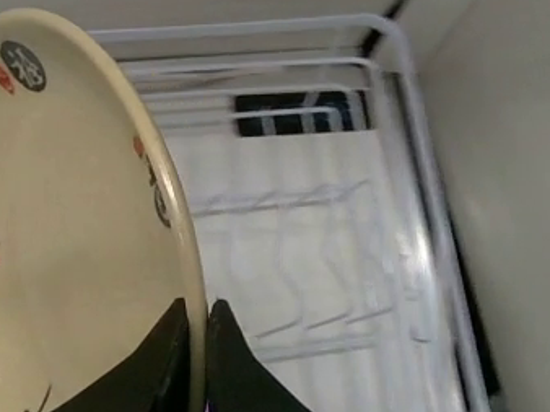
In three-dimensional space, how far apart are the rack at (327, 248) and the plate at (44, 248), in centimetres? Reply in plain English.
The vector from the rack at (327, 248) to the plate at (44, 248) has a length of 28.9 cm.
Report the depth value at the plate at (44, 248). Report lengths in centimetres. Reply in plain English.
The plate at (44, 248) appears at a camera distance of 20.9 cm.
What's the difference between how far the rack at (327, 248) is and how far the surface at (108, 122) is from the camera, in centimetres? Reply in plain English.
The depth of the rack at (327, 248) minus the depth of the surface at (108, 122) comes out to 30.0 cm.
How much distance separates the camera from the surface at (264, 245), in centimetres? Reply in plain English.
The surface at (264, 245) appears at a camera distance of 46.3 cm.
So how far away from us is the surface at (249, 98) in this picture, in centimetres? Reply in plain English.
Measured from the camera, the surface at (249, 98) is 49.2 cm away.
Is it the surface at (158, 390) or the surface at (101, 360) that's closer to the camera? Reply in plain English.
Looking at the surface at (158, 390) and the surface at (101, 360), what sits nearer the lens is the surface at (158, 390).
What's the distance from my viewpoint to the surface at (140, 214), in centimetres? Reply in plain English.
The estimated depth of the surface at (140, 214) from the camera is 17.4 cm.
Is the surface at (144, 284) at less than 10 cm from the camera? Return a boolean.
False
